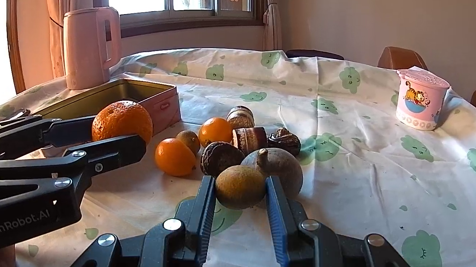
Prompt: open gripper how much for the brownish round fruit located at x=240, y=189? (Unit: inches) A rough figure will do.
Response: 1 in

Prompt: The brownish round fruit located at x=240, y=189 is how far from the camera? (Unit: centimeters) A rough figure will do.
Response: 11 cm

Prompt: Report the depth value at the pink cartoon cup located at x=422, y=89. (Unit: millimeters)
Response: 252 mm

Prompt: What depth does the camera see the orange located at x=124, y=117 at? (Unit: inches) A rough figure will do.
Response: 5 in

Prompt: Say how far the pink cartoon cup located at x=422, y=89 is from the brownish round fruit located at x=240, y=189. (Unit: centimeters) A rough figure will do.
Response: 33 cm

